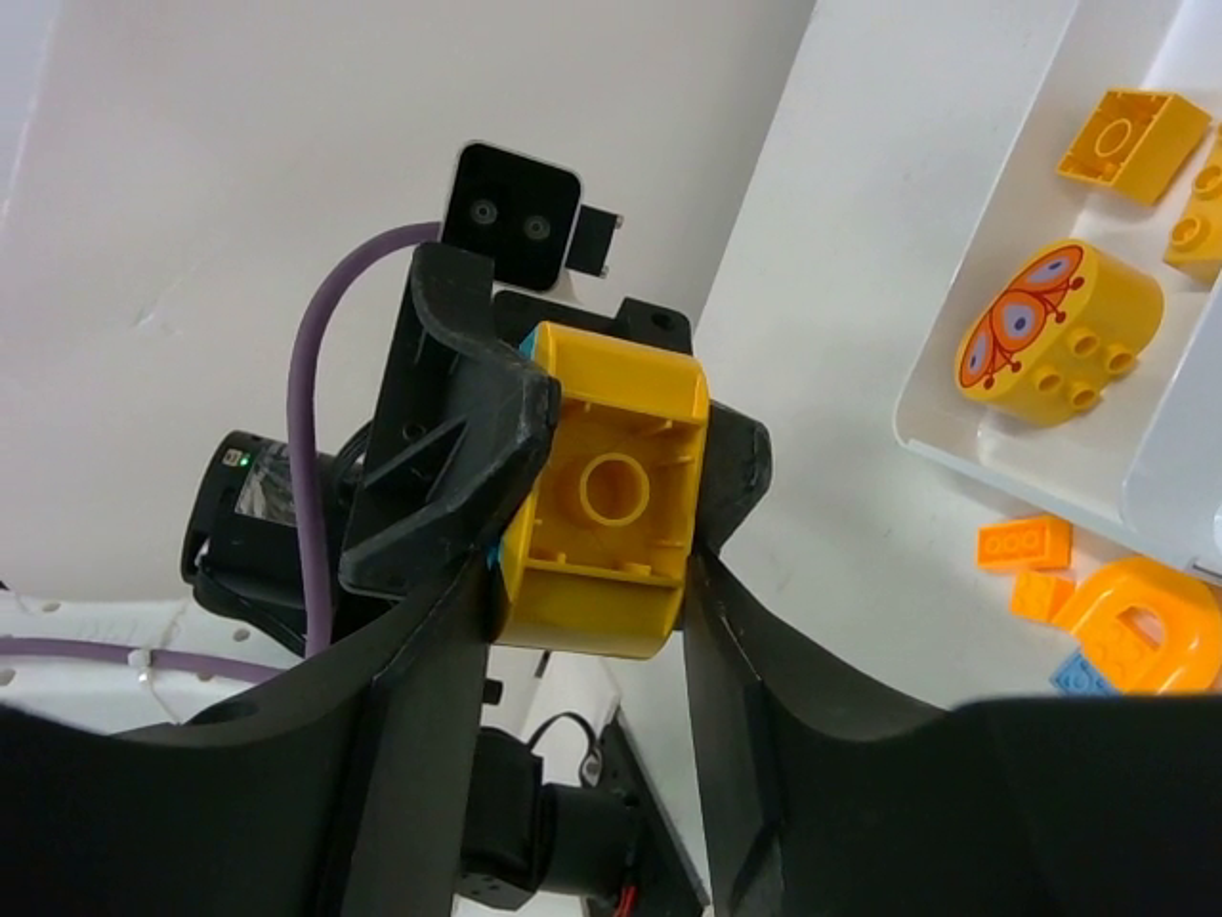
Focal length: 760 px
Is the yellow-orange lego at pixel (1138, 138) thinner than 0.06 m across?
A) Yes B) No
A
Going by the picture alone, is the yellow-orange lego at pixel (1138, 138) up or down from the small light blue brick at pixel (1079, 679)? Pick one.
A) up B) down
A
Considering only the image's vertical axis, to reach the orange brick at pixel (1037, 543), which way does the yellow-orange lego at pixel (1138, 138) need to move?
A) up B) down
B
